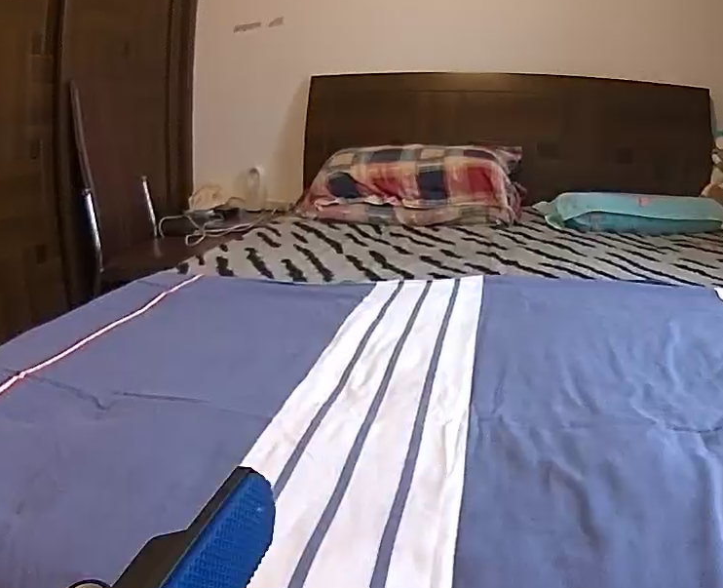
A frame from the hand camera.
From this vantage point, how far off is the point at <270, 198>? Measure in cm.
Approx. 235.3cm
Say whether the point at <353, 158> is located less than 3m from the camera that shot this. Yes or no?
Yes
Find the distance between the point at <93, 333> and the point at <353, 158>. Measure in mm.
Approx. 1187mm
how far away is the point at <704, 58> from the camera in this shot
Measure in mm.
Approx. 1803mm
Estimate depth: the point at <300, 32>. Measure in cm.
Approx. 218.0cm
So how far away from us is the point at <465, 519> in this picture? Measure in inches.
Approx. 16.0in
